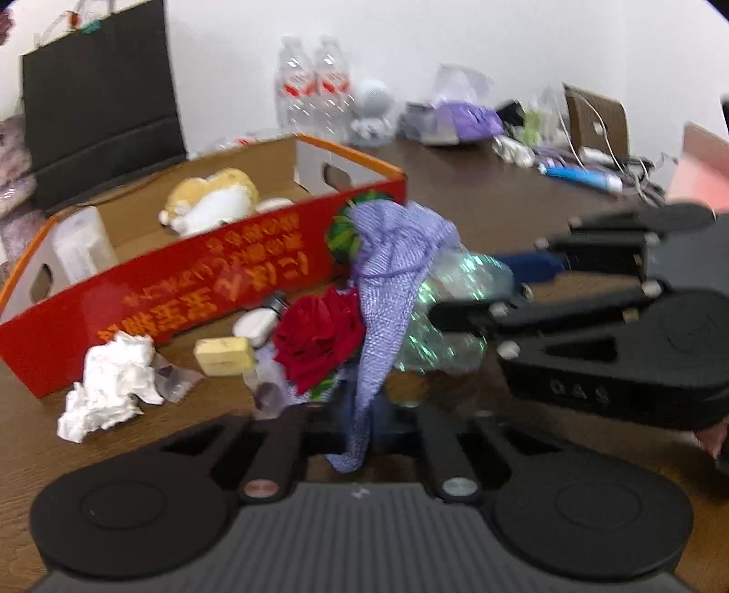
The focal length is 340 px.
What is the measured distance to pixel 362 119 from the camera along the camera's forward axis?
595 millimetres

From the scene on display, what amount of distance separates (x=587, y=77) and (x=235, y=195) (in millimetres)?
1287

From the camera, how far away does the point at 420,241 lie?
6.55 inches

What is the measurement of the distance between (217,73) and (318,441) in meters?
0.625

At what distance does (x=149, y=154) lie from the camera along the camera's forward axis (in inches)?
15.48

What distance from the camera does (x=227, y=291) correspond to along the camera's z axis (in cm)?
21.3

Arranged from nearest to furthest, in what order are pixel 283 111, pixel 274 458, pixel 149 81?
pixel 274 458, pixel 149 81, pixel 283 111

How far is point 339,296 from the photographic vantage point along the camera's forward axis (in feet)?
0.560

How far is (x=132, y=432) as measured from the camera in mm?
155

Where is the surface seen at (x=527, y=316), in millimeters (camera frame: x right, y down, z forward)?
(59, 4, 112)

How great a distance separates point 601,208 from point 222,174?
1.635 ft

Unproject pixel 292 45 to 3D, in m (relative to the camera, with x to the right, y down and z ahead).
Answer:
(-0.121, -0.453, 0.457)

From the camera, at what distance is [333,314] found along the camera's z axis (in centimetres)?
16.4

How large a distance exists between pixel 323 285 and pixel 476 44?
78.6 centimetres

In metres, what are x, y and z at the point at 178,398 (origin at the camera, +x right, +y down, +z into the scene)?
(-0.104, 0.052, 0.168)

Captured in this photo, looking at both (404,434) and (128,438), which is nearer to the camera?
(404,434)

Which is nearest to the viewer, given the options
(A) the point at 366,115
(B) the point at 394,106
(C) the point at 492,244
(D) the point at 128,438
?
(D) the point at 128,438

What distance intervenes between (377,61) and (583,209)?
1.614 ft

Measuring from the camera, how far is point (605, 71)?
2.702ft

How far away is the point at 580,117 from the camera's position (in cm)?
69.6

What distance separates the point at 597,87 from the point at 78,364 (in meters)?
1.562

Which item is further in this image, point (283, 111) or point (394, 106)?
point (394, 106)

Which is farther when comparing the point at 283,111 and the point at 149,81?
the point at 283,111
